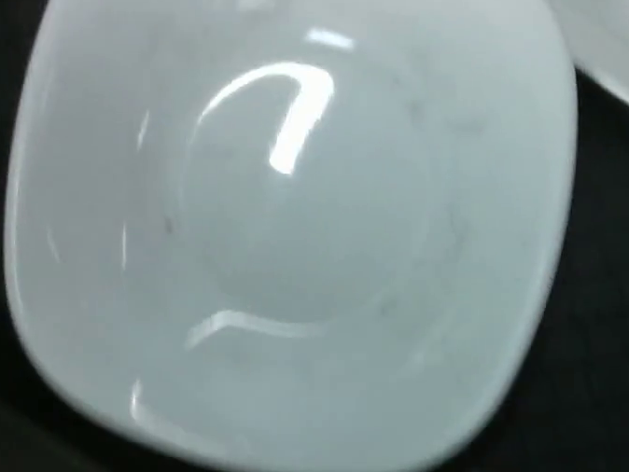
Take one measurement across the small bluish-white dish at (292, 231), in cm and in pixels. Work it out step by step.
Real span ≈ 12.6 cm
Edge pixels: (4, 233), (563, 233)
Span in the image = 563 − 4 = 559 px
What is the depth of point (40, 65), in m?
0.194
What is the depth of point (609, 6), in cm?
19.9
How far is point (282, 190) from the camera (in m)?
0.215
